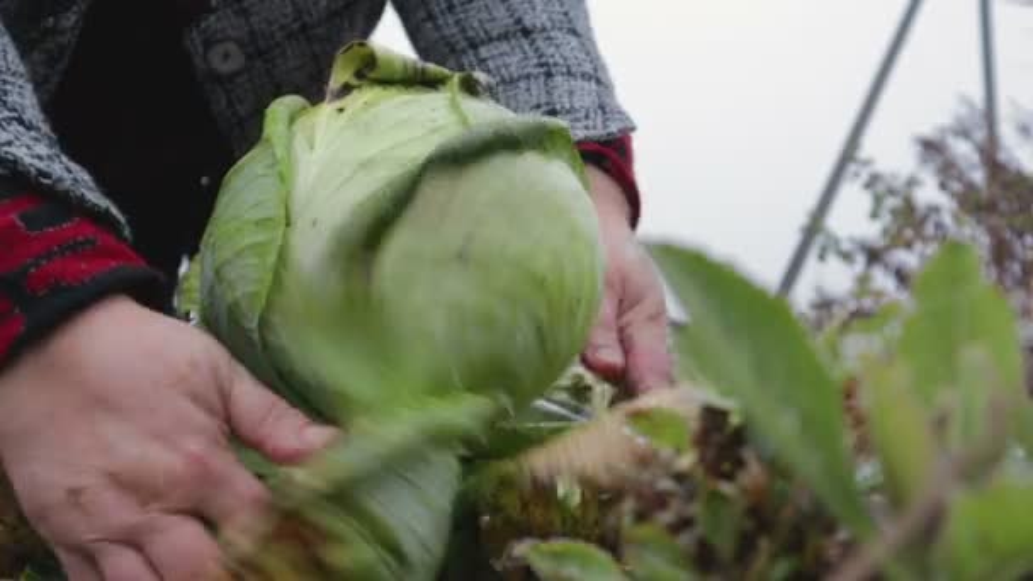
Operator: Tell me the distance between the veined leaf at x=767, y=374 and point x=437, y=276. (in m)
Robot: about 0.414 m
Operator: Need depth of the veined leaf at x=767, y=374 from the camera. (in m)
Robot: about 0.849 m
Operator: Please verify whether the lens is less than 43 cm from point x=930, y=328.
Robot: no
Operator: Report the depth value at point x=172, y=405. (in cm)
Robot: about 123.7 cm
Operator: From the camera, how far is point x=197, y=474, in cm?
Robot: about 119.9 cm
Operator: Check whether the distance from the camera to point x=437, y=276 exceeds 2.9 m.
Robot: no
